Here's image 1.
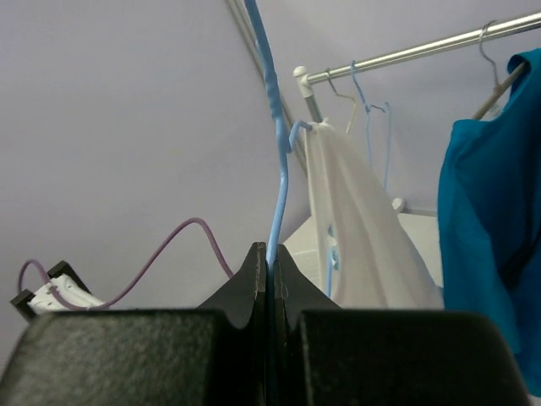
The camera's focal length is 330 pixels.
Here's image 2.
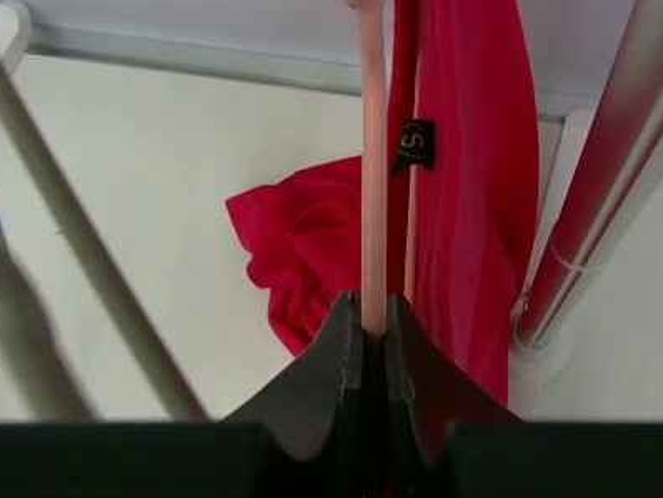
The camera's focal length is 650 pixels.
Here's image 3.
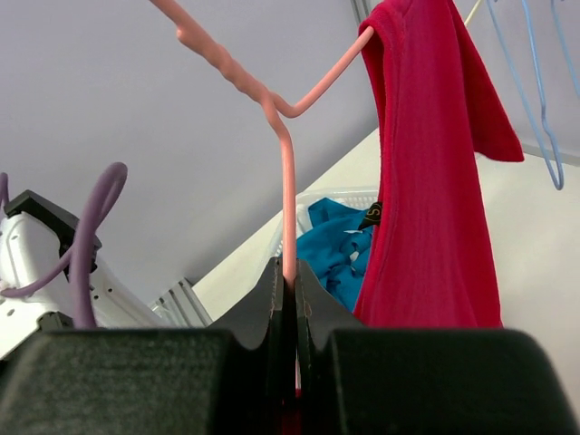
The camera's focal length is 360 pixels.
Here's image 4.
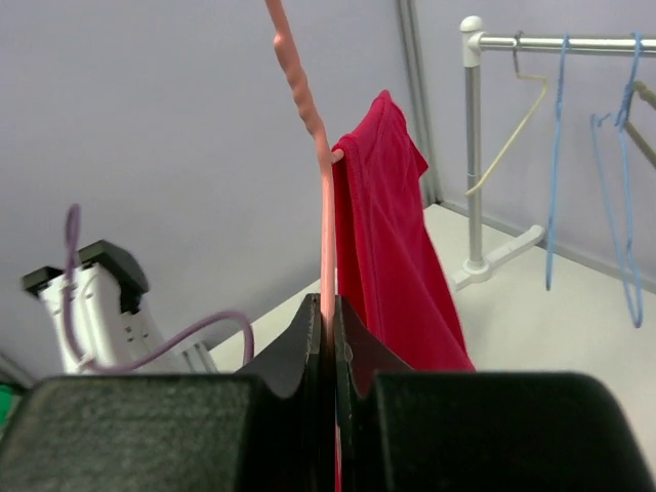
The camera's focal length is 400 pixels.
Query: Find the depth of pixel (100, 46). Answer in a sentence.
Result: I'd estimate 23.8 in.
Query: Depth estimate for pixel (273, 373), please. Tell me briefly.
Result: Around 3.0 in.
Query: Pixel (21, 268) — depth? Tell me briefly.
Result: 26.3 in from the camera.
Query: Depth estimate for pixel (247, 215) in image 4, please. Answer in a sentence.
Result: It's roughly 33.9 in from the lens.
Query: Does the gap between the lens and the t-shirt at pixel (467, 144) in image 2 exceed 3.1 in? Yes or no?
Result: yes
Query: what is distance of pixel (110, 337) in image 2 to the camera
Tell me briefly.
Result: Around 20.7 in.
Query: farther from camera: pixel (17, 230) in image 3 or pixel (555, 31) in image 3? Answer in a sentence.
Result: It's pixel (555, 31) in image 3.
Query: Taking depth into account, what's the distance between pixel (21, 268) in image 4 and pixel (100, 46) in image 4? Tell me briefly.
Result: About 15.2 in, straight-line.
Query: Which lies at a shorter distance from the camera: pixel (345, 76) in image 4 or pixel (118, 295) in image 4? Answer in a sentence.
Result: I'd say pixel (118, 295) in image 4.
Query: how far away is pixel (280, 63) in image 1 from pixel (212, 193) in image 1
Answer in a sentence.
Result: They're about 17.3 in apart.
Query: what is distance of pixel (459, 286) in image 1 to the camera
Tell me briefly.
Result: Depth: 16.8 in.
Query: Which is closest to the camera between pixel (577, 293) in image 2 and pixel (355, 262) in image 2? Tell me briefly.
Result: Pixel (577, 293) in image 2, I think.
